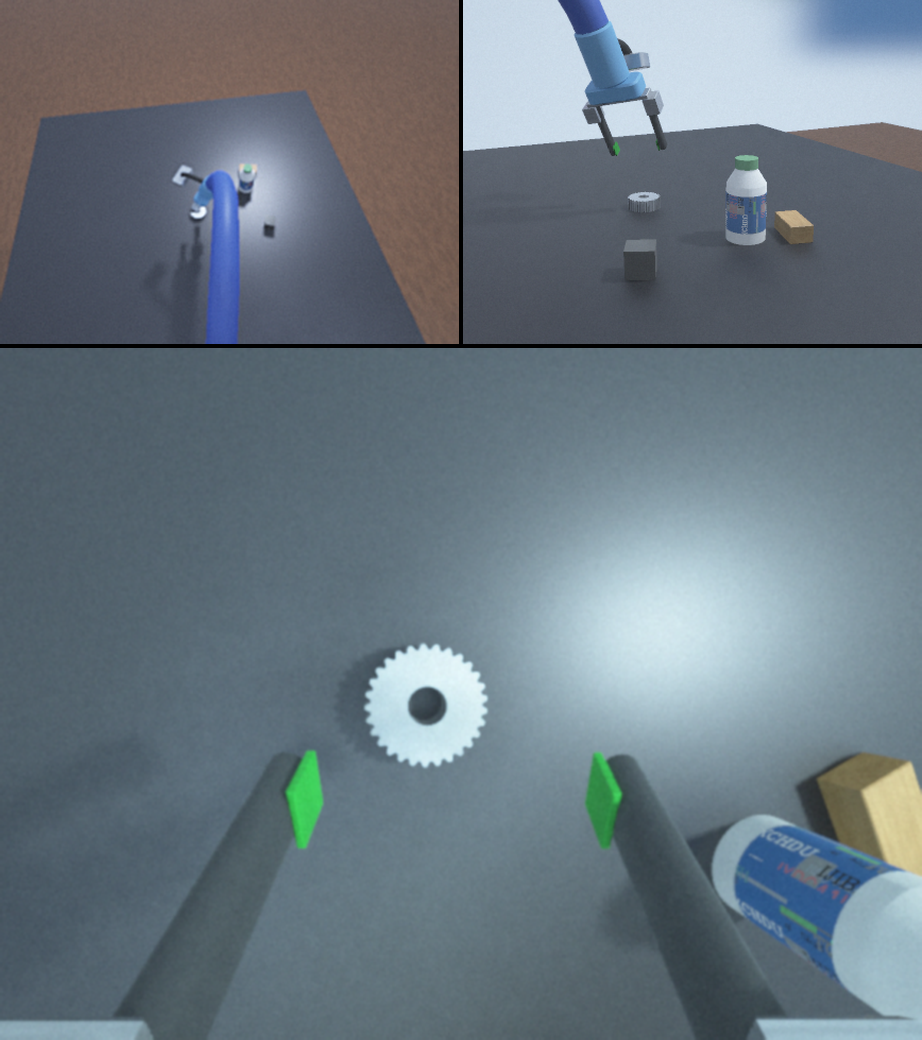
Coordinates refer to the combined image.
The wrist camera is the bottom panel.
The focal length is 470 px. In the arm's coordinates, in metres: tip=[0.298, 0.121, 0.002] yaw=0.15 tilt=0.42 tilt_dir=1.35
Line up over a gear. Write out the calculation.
Gear: at (438, 727)
Where the gripper would land: (424, 730)
Error right in the image ≈ 0.005 m
Error up in the image ≈ 0.001 m
Image right, in the arm's axes = (cos(yaw), sin(yaw)) = (cos(0.15), sin(0.15)) = (0.989, 0.149)
Image up, in the arm's axes = (-sin(yaw), cos(yaw)) = (-0.149, 0.989)
Move = error right × image right + error up × image up = 0.005 × (0.989, 0.149) + 0.001 × (-0.149, 0.989) = (0.005, 0.002) m
New position = tip + move = (0.298, 0.121) + (0.005, 0.002) = (0.303, 0.123) m
Length of the move = √(0.005² + 0.002²) = 0.005 m
Lined up to begin with (within 0.02 m)? 0.005 < 0.02, so yes
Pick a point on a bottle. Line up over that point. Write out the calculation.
Bottle: at (829, 908)
Where the gripper would land: (424, 730)
Error right in the image ≈ 0.152 m
Error up in the image ≈ -0.065 m
Image right, in the arm's axes = (cos(yaw), sin(yaw)) = (cos(0.15), sin(0.15)) = (0.989, 0.149)
Image up, in the arm's axes = (-sin(yaw), cos(yaw)) = (-0.149, 0.989)
Move = error right × image right + error up × image up = 0.152 × (0.989, 0.149) + (-0.065) × (-0.149, 0.989) = (0.160, -0.042) m
New position = tip + move = (0.298, 0.121) + (0.160, -0.042) = (0.458, 0.079) m
Length of the move = √(0.160² + (-0.042)²) = 0.165 m
Lined up to begin with (within 0.02 m)? 0.165 ≥ 0.02, so no
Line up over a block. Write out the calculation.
Block: at (876, 808)
Where the gripper would land: (424, 730)
Error right in the image ≈ 0.218 m
Error up in the image ≈ -0.041 m
Image right, in the arm's axes = (cos(yaw), sin(yaw)) = (cos(0.15), sin(0.15)) = (0.989, 0.149)
Image up, in the arm's axes = (-sin(yaw), cos(yaw)) = (-0.149, 0.989)
Move = error right × image right + error up × image up = 0.218 × (0.989, 0.149) + (-0.041) × (-0.149, 0.989) = (0.222, -0.008) m
New position = tip + move = (0.298, 0.121) + (0.222, -0.008) = (0.520, 0.113) m
Length of the move = √(0.222² + (-0.008)²) = 0.222 m
Lined up to begin with (within 0.02 m)? 0.222 ≥ 0.02, so no
